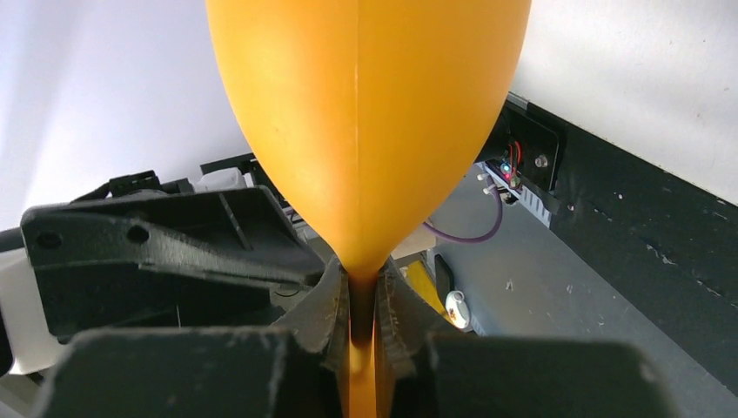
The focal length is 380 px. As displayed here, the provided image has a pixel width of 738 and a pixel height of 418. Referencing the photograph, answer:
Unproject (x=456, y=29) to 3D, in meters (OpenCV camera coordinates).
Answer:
(0.018, -0.037, 0.076)

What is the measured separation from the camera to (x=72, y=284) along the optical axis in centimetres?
16.6

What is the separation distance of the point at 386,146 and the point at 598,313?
15.58 inches

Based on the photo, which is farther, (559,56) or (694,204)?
(559,56)

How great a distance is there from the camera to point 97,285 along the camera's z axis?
172 millimetres

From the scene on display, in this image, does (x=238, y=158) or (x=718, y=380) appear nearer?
(x=718, y=380)

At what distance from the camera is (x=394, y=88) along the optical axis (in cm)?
7.9

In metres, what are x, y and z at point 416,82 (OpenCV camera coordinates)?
(0.010, -0.027, 0.079)

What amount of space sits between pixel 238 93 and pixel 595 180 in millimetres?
344

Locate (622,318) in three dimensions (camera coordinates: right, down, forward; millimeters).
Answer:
(238, 100, 351)

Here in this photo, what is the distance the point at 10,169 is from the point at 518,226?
811 mm

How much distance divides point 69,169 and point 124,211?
2.108 ft

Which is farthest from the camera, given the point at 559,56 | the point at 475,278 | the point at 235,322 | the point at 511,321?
the point at 475,278

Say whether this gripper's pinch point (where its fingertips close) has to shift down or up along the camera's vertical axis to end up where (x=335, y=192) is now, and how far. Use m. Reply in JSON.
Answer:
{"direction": "up", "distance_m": 0.023}

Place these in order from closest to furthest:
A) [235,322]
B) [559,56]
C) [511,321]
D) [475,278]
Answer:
1. [235,322]
2. [559,56]
3. [511,321]
4. [475,278]

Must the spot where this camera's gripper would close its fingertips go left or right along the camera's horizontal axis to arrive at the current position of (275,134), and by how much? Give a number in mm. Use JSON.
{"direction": "left", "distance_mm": 21}

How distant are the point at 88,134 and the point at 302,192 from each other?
0.707m

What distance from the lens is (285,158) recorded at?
9.2 centimetres

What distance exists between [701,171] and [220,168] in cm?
70.0

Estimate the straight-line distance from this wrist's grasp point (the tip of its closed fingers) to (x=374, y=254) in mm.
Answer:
45

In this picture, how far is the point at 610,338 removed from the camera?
0.375 m

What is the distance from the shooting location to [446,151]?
92mm

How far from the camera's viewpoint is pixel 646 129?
10.87 inches

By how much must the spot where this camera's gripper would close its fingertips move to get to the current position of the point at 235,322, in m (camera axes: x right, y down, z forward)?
(-0.073, 0.043, 0.057)

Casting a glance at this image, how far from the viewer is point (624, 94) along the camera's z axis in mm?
287

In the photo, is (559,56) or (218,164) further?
(218,164)

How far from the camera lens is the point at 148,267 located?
160mm
